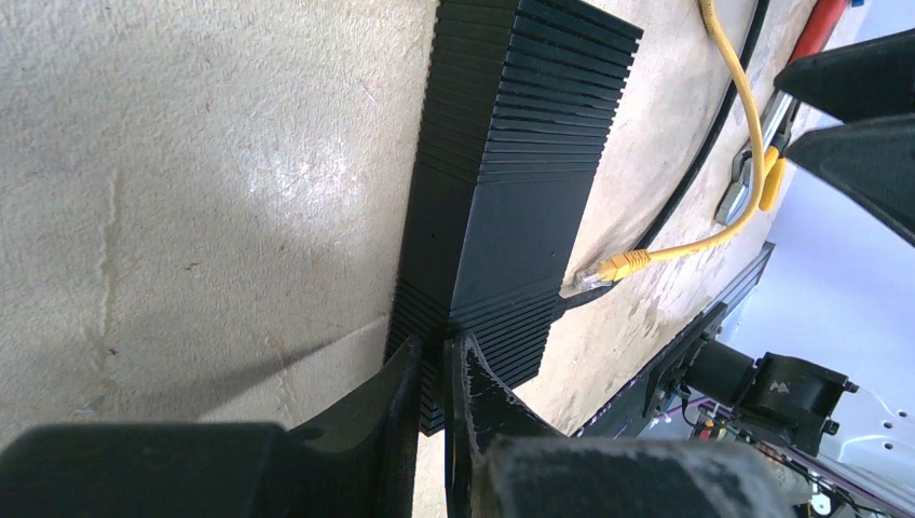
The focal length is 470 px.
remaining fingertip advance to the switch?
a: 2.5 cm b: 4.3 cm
a

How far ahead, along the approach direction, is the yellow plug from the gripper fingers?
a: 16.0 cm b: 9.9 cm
b

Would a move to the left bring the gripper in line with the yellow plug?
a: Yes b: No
b

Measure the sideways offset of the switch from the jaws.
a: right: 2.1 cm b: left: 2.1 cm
a

